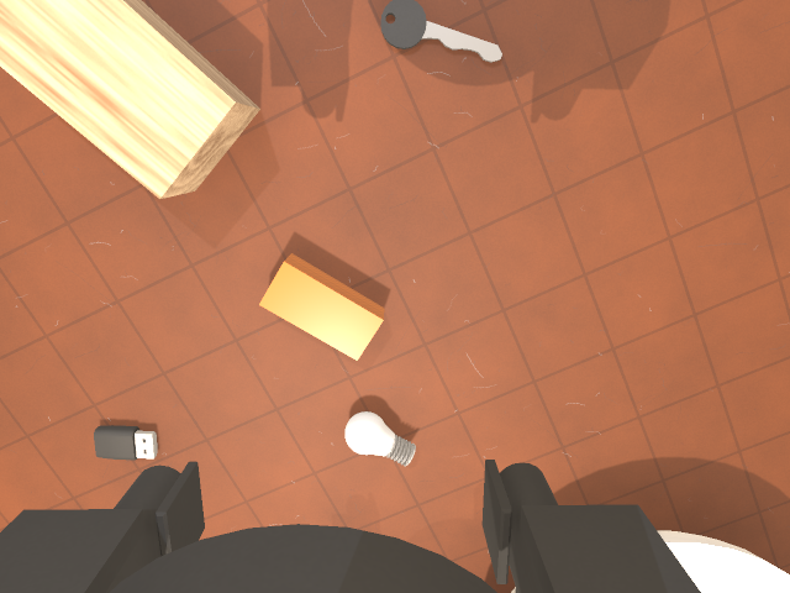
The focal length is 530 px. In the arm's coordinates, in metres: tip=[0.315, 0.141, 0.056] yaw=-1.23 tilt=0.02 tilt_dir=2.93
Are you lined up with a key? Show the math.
Key: at (420, 29)
Where the gripper would land: (369, 316)
Gap right in the image: about 0.022 m
Gap up in the image: about 0.118 m
Image right, in the arm's axes = (cos(yaw), sin(yaw)) = (cos(-1.23), sin(-1.23)) = (0.334, -0.942)
Image up, in the arm's axes = (-sin(yaw), cos(yaw)) = (0.942, 0.334)
Move = gap right * image right + gap up * image up = 0.022 * (0.334, -0.942) + 0.118 * (0.942, 0.334) = (0.119, 0.019) m
Goal = tip + move = (0.315, 0.141) + (0.119, 0.019) = (0.434, 0.160) m
Distance to move = sqrt(0.119^2 + 0.019^2) = 0.121 m
Lined up (within 0.02 m)? 0.121 >= 0.02, so no
